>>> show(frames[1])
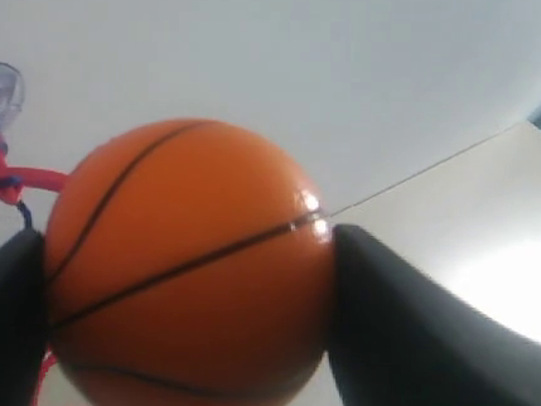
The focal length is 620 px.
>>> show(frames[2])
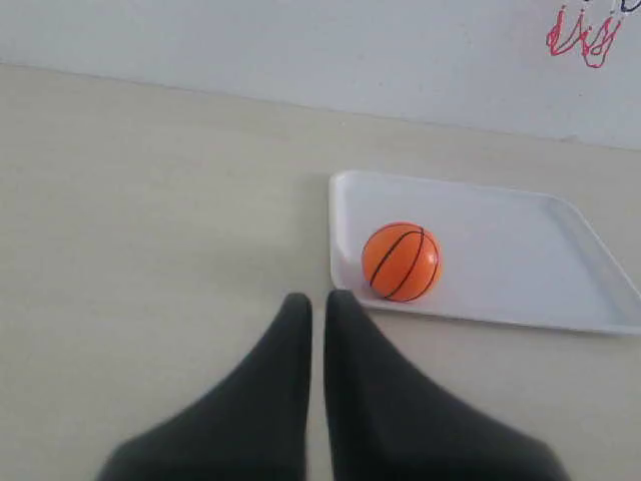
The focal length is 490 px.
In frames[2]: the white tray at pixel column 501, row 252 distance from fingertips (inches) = 15
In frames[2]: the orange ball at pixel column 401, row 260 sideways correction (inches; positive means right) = 2
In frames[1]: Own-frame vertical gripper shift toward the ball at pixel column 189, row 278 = up
